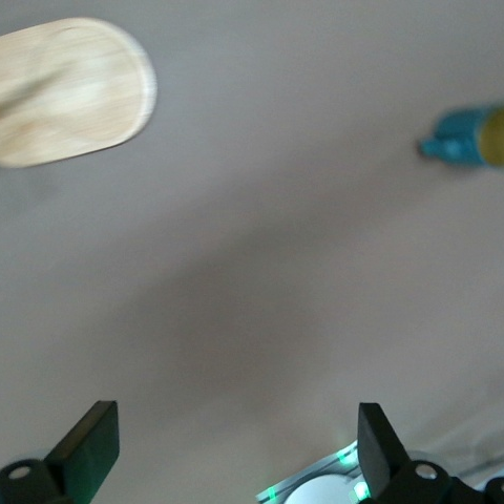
TCP correction for the cutting board at (96,102): Left: 18.3 cm, up: 21.0 cm.
the cutting board at (96,102) offset from the jaw tips along pointing direction: 31.4 cm.
